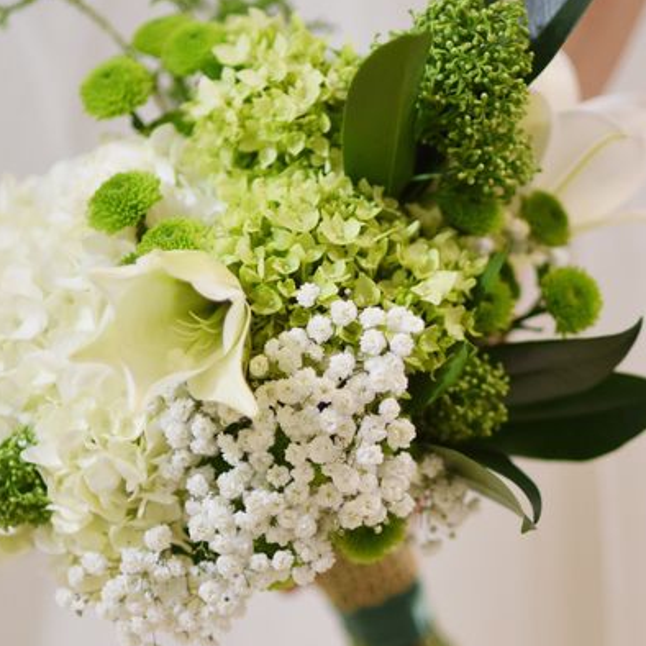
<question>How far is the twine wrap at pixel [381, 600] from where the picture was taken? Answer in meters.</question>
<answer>The estimated depth of the twine wrap at pixel [381, 600] from the camera is 0.478 m.</answer>
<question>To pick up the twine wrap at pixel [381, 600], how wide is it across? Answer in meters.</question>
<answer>The width of the twine wrap at pixel [381, 600] is 0.043 m.</answer>
